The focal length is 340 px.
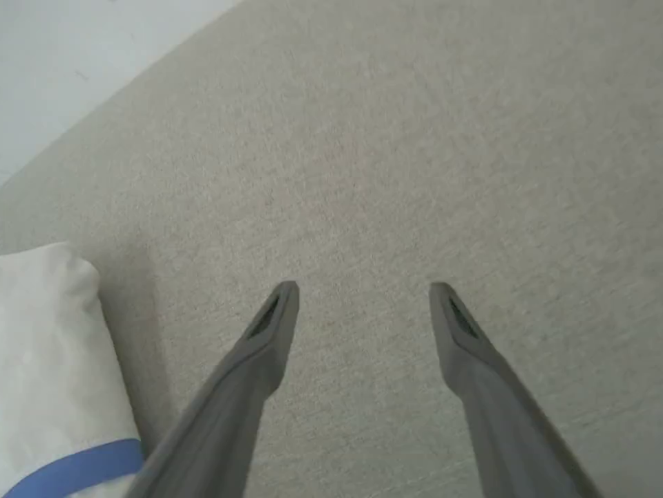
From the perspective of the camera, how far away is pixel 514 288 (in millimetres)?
144

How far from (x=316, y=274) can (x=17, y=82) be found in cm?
63.2

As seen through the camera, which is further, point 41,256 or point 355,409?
point 41,256

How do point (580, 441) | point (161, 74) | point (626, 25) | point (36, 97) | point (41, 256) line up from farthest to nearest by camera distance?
point (36, 97) > point (161, 74) > point (41, 256) > point (626, 25) > point (580, 441)

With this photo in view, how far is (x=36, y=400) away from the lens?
18.8cm

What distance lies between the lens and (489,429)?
0.207 ft

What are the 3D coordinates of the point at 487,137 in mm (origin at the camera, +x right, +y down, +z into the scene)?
(80, -57, 169)

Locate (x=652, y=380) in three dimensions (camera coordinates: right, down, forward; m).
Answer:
(0.121, 0.050, 0.115)

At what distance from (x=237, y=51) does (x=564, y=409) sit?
0.34 meters

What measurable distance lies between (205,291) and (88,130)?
0.28 m

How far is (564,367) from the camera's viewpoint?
12.9 centimetres

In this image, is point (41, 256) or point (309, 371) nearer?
point (309, 371)

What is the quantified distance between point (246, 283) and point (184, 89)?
0.698ft

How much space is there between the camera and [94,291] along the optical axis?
0.765 ft

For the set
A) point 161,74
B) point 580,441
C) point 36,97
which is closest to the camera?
point 580,441

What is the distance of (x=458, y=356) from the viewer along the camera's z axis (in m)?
0.08

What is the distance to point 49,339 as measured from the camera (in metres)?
0.20

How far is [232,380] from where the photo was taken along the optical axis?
0.07 metres

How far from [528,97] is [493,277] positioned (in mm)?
98

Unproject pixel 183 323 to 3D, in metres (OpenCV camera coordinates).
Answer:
(-0.093, 0.047, 0.223)

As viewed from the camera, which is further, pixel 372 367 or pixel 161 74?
pixel 161 74

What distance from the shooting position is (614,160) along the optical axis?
0.14m

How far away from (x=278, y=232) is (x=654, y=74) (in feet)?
0.69
